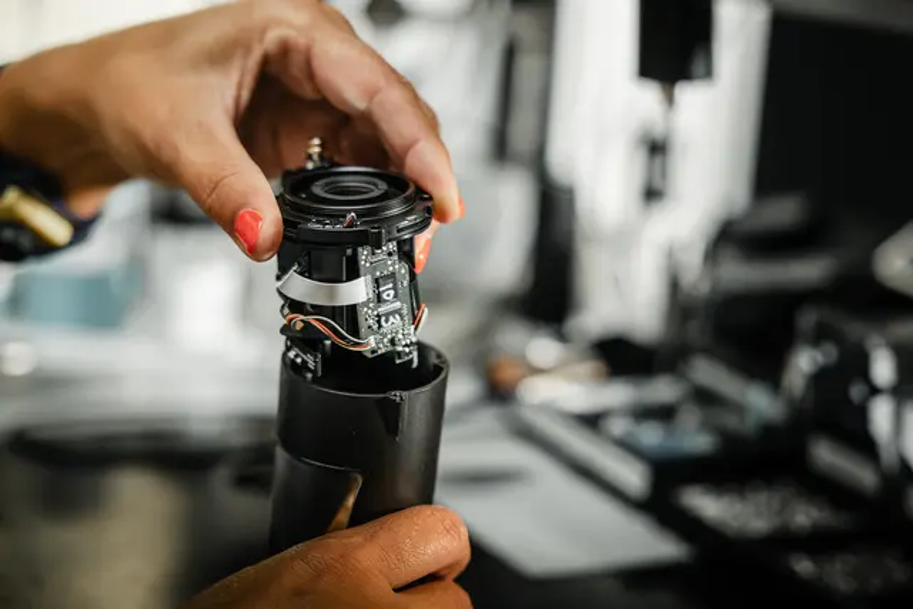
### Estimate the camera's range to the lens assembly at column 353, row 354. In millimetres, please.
613

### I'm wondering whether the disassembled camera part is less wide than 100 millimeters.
yes

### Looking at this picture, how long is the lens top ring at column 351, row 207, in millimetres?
52

